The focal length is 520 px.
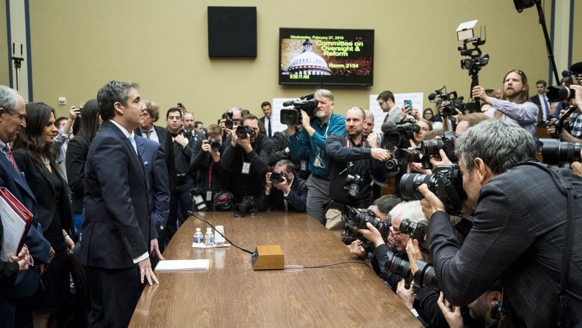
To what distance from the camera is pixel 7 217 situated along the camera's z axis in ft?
6.38

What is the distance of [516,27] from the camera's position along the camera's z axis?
8812 mm

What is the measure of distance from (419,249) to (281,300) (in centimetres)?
59

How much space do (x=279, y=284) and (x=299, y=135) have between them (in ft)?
7.03

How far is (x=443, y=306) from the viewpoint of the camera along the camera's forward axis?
1.90m

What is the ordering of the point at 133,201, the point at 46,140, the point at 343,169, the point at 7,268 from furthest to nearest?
the point at 343,169 → the point at 46,140 → the point at 133,201 → the point at 7,268

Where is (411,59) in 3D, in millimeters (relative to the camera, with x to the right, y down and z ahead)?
(2005, -1742, 8695)

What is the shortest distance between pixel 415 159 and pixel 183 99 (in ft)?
21.4

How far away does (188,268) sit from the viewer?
235cm

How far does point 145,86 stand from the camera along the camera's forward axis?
8.29 metres

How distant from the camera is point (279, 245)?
2818mm

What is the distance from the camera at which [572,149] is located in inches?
71.7

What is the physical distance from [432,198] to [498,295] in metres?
0.41

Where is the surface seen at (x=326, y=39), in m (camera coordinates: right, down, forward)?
(0.57, -2.00, 8.41)

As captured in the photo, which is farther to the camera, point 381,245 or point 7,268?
point 381,245

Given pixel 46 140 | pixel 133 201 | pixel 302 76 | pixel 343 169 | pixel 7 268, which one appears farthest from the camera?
pixel 302 76

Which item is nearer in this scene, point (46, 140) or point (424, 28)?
point (46, 140)

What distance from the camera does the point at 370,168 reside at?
12.5ft

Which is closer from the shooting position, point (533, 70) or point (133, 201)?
point (133, 201)

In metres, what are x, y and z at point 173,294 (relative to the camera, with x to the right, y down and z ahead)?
(-0.46, 0.50, 2.02)

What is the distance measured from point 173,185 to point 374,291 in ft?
8.58

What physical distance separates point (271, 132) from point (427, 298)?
6.28m

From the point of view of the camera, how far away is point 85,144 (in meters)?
3.29
